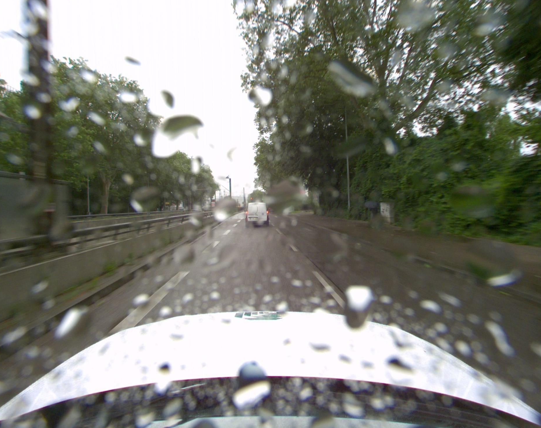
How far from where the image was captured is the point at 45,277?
13.1ft

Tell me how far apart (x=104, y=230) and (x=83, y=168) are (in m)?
33.1

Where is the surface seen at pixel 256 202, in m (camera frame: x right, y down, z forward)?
(-1.09, -0.83, 19.96)

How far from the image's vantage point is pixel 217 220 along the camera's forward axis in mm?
27395

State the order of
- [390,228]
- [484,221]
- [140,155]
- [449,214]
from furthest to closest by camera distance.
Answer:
[140,155]
[390,228]
[449,214]
[484,221]

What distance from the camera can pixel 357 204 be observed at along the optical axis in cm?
2441

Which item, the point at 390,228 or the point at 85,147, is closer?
the point at 390,228

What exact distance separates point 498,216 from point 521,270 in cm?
534

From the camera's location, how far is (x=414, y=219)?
16.7 meters

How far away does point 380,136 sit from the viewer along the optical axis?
20843 millimetres

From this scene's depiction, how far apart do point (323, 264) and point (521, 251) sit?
542 centimetres

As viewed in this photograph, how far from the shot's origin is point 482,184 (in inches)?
485

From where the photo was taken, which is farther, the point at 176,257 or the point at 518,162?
the point at 518,162

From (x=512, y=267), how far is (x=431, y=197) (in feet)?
26.8

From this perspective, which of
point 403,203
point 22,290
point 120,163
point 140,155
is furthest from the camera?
point 140,155

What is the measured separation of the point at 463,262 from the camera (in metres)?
7.09

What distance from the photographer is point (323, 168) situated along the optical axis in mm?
28728

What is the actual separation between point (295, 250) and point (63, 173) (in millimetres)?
33465

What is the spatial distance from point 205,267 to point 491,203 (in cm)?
1043

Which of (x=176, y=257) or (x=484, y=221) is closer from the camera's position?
(x=176, y=257)

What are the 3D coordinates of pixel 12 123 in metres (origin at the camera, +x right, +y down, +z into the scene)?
(-4.03, -1.39, 4.12)

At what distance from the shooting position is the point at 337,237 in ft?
45.1

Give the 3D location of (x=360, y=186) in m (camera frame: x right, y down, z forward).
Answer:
(7.01, -2.15, 22.81)
